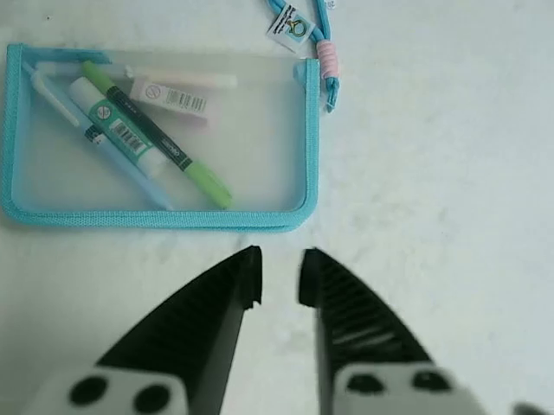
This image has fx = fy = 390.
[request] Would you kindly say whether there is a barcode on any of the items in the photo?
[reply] Yes, there is a barcode on at least one of the items.
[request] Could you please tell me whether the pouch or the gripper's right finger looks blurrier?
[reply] The gripper's right finger looks blurrier than the pouch.
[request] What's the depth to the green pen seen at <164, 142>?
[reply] 29.0 cm
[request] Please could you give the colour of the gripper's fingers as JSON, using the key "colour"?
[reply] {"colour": "black"}
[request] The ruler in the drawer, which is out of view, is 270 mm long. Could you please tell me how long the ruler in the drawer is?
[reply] The ruler in the drawer is 270 mm long.
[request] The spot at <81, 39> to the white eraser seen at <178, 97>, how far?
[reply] 8.3 cm
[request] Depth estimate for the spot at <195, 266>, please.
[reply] 28.7 cm
